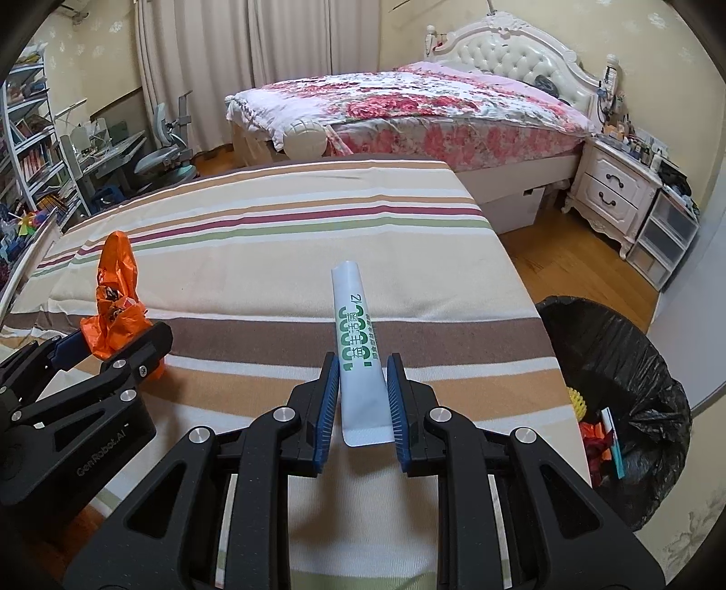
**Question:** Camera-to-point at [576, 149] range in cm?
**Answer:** 106.3

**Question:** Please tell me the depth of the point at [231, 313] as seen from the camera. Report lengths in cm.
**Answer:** 16.9

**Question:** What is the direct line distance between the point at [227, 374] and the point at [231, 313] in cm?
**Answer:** 4.5

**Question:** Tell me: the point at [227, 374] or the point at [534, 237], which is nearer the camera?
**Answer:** point at [227, 374]

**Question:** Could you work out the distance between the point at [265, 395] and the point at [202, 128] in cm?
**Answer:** 290.9

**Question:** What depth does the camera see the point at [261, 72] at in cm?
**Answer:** 188.4

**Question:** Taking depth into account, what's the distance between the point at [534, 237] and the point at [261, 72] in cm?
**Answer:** 264.4

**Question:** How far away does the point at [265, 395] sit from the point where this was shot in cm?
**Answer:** 13.1

